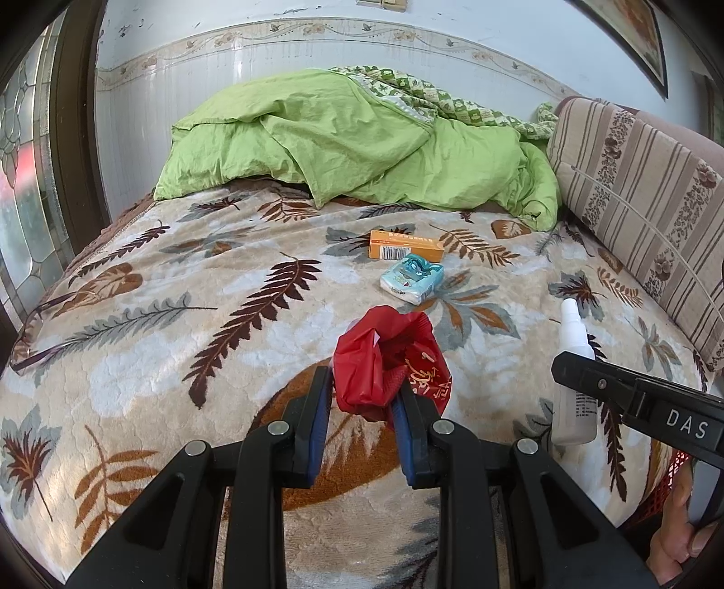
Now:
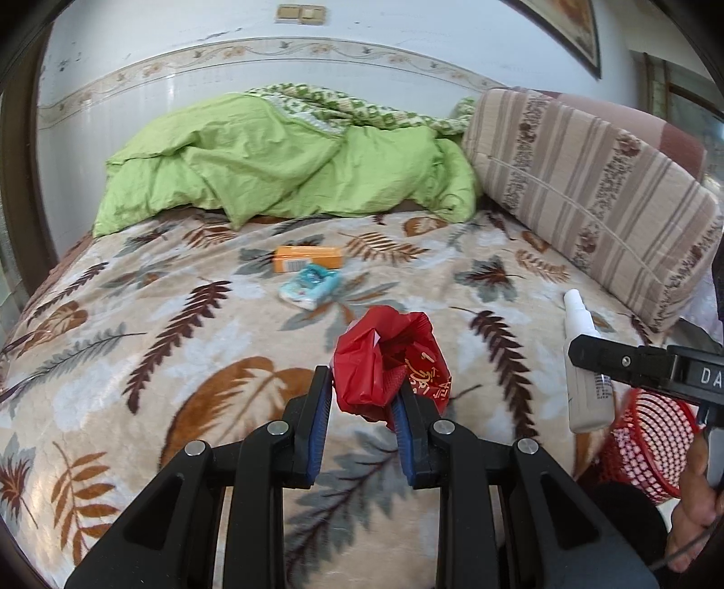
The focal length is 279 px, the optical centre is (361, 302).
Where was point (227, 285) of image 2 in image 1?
[316, 265]
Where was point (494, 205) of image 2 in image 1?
[571, 217]
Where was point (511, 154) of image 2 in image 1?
[595, 168]
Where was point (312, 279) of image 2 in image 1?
[415, 271]
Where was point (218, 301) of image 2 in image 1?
[307, 282]
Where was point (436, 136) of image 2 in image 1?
[520, 139]
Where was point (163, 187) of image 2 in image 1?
[238, 154]
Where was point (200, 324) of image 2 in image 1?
[286, 306]
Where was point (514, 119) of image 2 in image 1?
[600, 132]
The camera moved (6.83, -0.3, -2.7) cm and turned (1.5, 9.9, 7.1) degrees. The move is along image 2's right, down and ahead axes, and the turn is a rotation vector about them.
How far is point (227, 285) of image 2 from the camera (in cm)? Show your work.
Same point in image 1: (316, 265)
Lens distortion: too large to triangulate
Depth ≈ 36.2 cm
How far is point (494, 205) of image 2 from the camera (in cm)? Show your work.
Same point in image 1: (571, 217)
Lens distortion: too large to triangulate
Depth ≈ 82.1 cm
